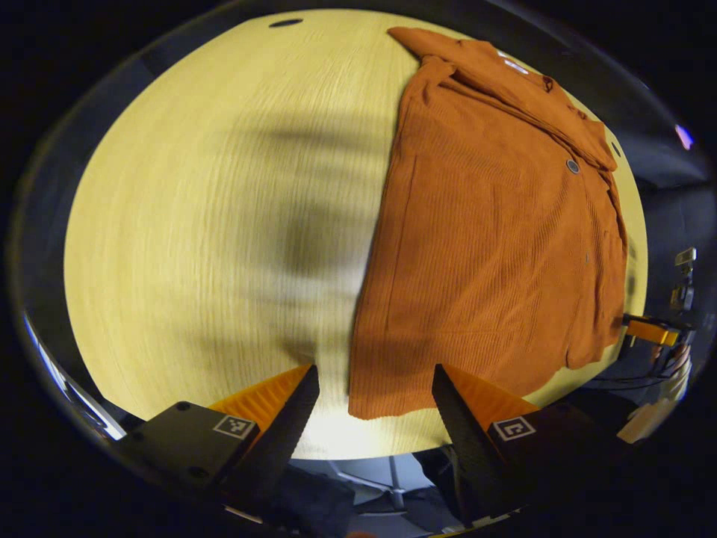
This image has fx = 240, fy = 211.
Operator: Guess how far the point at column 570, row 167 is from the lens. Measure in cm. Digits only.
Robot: 19.0
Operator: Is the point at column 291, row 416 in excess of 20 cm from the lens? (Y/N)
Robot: N.
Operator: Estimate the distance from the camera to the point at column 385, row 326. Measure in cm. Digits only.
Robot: 16.8
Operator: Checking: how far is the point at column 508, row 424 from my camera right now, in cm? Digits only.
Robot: 6.0
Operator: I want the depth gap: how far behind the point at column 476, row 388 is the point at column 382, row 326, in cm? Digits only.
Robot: 6.7
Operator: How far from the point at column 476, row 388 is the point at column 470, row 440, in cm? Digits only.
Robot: 3.9
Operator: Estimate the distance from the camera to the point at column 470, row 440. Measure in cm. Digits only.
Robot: 6.6
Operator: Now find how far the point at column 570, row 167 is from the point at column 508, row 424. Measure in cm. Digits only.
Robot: 33.6
